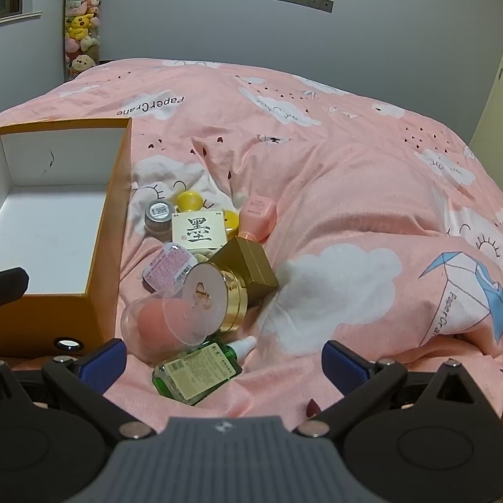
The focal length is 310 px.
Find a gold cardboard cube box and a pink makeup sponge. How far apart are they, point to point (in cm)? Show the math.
Gold cardboard cube box: at (250, 267), depth ~ 30.3 cm
Pink makeup sponge: at (165, 325), depth ~ 24.4 cm
Gap across the image ~ 8.8 cm
Depth gap = 30.3 - 24.4 = 5.9 cm
Straight-line distance = sqrt(gap across the image**2 + depth gap**2) = sqrt(8.8**2 + 5.9**2) = 10.6 cm
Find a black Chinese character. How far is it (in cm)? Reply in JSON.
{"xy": [200, 236], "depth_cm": 36.6}
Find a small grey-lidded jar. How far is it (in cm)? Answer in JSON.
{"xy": [158, 216], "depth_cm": 38.8}
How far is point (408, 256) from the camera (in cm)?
24.5
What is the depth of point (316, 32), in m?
1.484
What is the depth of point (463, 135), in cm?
174.5
